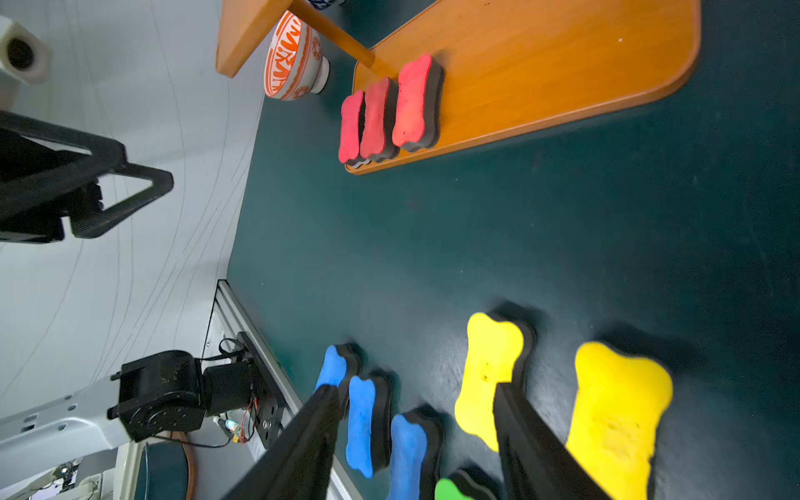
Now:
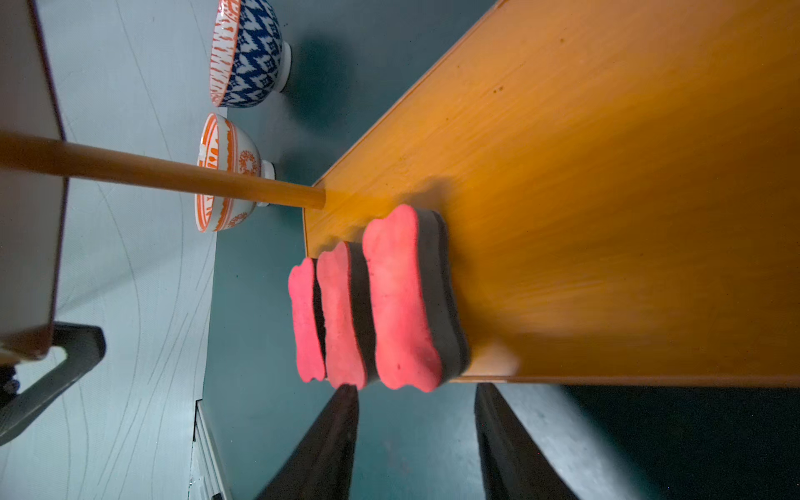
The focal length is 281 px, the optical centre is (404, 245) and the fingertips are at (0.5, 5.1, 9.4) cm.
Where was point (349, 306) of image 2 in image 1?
[383, 110]
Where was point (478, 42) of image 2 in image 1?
out of view
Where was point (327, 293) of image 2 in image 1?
[370, 106]
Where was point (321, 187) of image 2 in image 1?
[373, 52]
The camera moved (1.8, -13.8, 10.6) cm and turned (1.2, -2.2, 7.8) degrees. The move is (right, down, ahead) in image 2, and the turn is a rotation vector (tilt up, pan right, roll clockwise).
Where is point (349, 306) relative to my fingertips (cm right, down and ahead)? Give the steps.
Match in image 1: (383, 110)
Lens distortion: small, but non-square pixels can throw off triangulation
Estimated depth ≈ 13.5 cm
Right of the camera = (x - centre x) × depth / focal length = (349 - 404) × 13.5 / 281 = -2.6 cm
Down from the camera = (y - centre y) × depth / focal length = (306 - 245) × 13.5 / 281 = 2.9 cm
From the fingertips = (right, down, depth) - fingertips = (-2.6, 2.9, 13.5) - (0.5, 5.1, 9.4) = (-3.1, -2.2, 4.1) cm
If I closed now, would that point be between the fingertips? no
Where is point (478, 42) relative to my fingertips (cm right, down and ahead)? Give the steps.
Match in image 1: out of view, so can't triangulate
Estimated depth ≈ 12.7 cm
Right of the camera ≈ 3.3 cm
Down from the camera ≈ -8.6 cm
From the fingertips = (right, down, depth) - fingertips = (3.3, -8.6, 12.7) - (0.5, 5.1, 9.4) = (2.8, -13.7, 3.3) cm
If I closed now, would that point be between the fingertips? no
